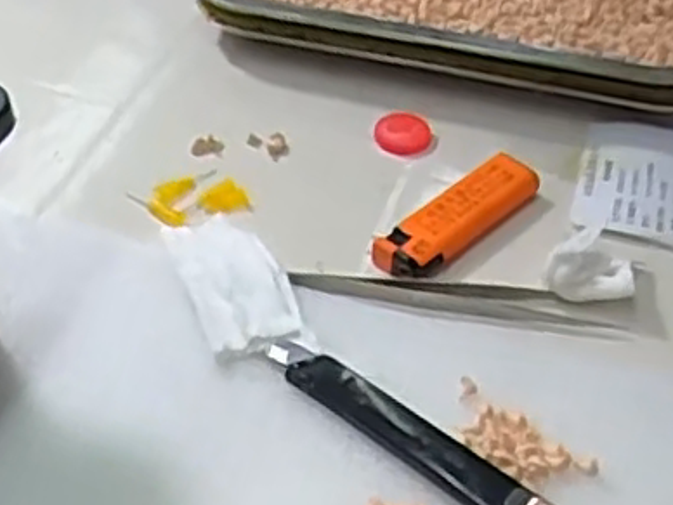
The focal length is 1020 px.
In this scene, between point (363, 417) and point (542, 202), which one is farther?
point (542, 202)

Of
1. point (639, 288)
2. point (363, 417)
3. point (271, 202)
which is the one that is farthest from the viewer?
point (271, 202)

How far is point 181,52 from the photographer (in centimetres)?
49.5

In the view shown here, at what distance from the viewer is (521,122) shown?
0.472 meters

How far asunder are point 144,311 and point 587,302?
6.50 inches

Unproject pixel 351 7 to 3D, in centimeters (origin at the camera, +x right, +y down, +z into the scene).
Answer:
(0.7, -11.6, 48.1)

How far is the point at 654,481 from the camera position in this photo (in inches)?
12.95

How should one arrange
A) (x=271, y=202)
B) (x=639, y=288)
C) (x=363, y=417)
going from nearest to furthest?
(x=363, y=417) < (x=639, y=288) < (x=271, y=202)

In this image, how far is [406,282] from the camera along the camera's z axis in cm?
38.8

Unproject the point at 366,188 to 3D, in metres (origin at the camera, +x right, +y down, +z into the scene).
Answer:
(0.013, -0.027, 0.436)

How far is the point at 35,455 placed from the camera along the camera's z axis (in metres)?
0.331

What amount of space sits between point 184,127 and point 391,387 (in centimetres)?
17.6

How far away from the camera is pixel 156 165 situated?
1.451ft

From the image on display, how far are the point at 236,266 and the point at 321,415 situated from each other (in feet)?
0.240

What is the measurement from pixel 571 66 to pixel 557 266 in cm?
10.6

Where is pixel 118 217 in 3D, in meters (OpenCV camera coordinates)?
(-0.088, -0.014, 0.418)

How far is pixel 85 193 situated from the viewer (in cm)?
43.1

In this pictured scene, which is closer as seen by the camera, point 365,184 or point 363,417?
point 363,417

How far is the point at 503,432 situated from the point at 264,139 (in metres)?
0.183

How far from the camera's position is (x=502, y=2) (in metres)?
0.487

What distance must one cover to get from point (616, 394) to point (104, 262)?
0.194 meters

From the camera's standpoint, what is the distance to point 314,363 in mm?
355

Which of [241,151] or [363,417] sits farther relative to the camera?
[241,151]
